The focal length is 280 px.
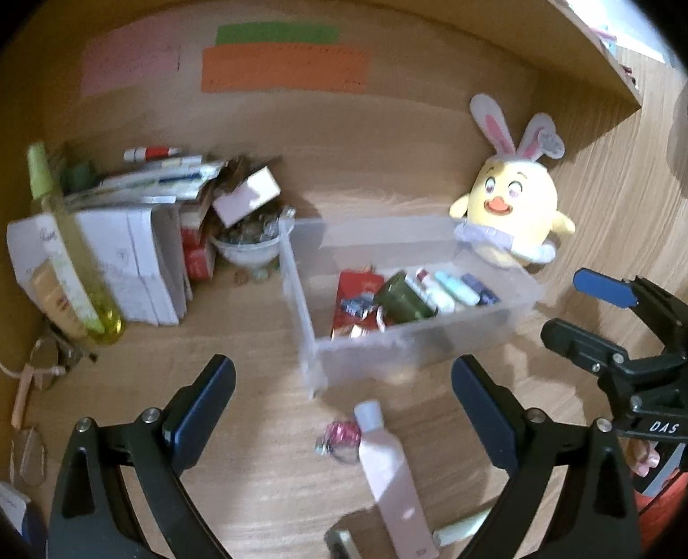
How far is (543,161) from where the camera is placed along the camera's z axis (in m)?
0.344

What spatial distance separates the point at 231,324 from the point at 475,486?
27.8cm

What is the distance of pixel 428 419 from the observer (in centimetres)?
21.1

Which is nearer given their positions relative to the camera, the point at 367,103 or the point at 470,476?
the point at 470,476

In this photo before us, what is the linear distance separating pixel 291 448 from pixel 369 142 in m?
0.370

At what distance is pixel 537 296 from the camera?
0.241 m

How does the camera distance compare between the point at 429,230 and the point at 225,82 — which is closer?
the point at 225,82

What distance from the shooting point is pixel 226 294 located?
0.296 m

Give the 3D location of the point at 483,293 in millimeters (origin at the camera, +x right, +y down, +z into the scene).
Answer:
(174, 17, 311)

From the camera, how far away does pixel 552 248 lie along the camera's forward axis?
1.056 feet

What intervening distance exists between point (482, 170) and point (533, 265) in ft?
0.638

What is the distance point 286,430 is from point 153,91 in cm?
39.6

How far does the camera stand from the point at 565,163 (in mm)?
312

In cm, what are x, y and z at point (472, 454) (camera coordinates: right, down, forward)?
(11.1, 15.0, 18.3)

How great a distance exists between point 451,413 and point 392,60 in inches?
16.29

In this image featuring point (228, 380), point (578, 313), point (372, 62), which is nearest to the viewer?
point (228, 380)

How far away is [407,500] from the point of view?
145 millimetres

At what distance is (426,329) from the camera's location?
199mm

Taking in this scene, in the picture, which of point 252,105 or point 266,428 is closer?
point 266,428

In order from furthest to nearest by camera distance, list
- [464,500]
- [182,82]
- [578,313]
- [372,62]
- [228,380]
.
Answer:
[578,313]
[372,62]
[182,82]
[464,500]
[228,380]

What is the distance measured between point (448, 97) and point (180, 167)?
36.6 cm

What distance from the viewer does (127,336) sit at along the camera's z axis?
22.8 centimetres

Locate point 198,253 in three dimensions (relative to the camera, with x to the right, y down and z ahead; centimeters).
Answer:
(-15.8, -2.9, 26.8)
